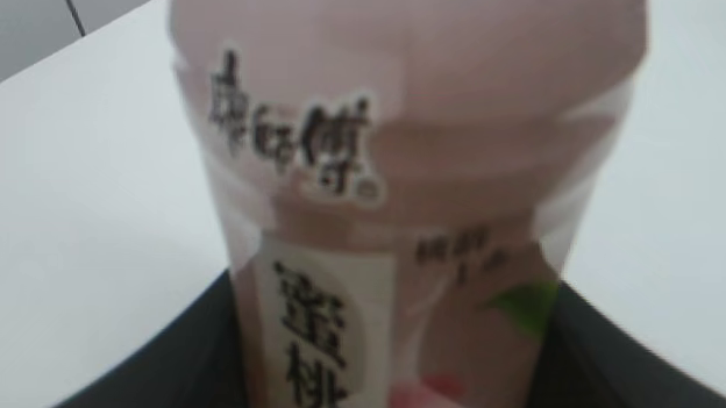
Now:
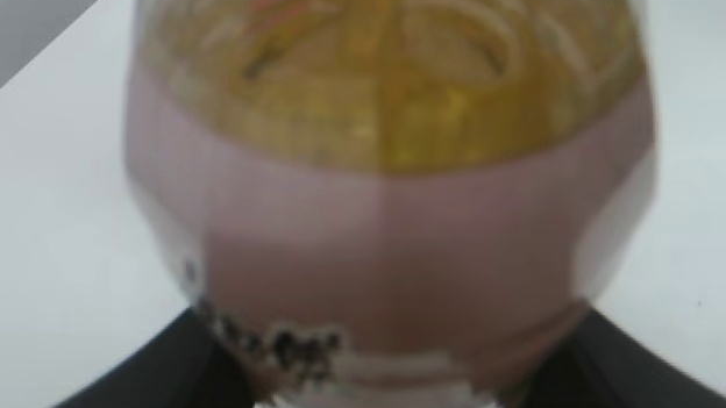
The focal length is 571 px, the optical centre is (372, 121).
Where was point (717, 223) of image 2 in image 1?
[681, 332]
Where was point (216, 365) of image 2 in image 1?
on the gripper
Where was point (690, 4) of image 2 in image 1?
[659, 118]
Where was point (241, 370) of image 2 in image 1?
on the gripper
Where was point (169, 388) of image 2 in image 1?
on the gripper
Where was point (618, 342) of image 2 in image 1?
on the gripper
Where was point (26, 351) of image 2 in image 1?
out of view
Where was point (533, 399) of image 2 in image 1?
on the gripper
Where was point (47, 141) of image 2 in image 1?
out of view
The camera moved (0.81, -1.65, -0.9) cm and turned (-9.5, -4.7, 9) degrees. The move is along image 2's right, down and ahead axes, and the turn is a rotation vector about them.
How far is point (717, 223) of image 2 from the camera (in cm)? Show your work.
Same point in image 1: (681, 332)
Lens distortion: small
Without the rotation = (681, 332) rotated by (9.5, 4.7, -9) degrees = (753, 184)
Shift in y = 184 − 223 = -39 px
Pixels from centre = 184 − 121 = 63 px
Depth = (focal length × move down − pixels from centre × move ahead) / shift = (571 × (-1.65) − 63 × (-0.9)) / (-39) = (-942.15 − (-56.7)) / (-39) = -885.45 / (-39) = 22.7 cm
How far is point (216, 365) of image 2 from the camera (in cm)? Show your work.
Same point in image 1: it moves with the camera, so can't triangulate
Estimated depth ≈ 8.0 cm
